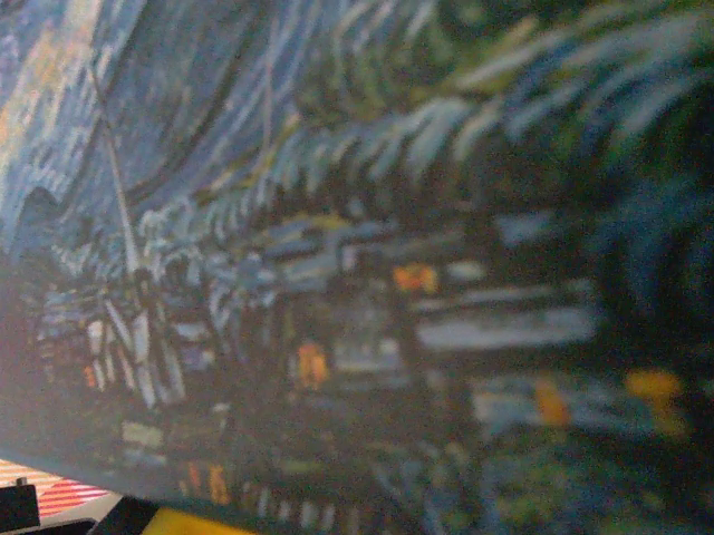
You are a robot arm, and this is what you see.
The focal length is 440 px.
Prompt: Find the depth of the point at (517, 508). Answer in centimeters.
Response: 5.4

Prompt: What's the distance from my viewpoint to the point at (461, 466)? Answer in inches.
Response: 2.2

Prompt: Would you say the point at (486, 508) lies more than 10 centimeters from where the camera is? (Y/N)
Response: N

